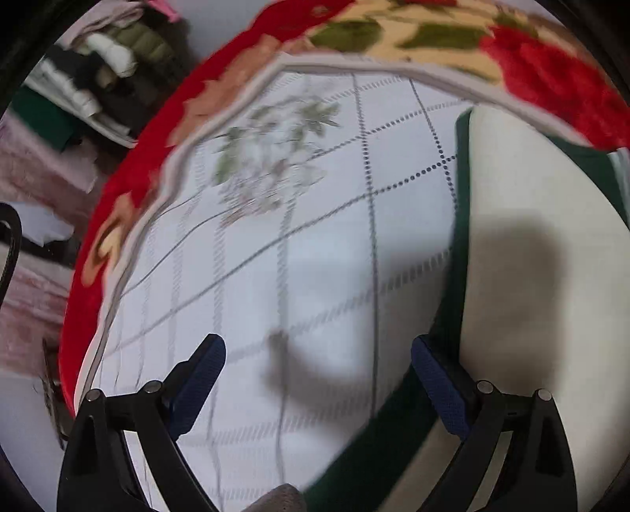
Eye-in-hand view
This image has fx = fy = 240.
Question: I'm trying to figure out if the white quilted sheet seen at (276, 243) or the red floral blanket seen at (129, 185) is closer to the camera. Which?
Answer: white quilted sheet

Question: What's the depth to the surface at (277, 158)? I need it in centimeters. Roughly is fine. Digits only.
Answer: 18

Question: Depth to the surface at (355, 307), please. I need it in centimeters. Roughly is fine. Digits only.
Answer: 13

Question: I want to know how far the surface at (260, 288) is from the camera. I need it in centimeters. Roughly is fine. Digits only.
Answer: 15

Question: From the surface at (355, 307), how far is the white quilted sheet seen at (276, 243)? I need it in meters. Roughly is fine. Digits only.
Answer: 0.06

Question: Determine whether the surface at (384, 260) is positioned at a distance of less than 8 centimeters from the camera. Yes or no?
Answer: No

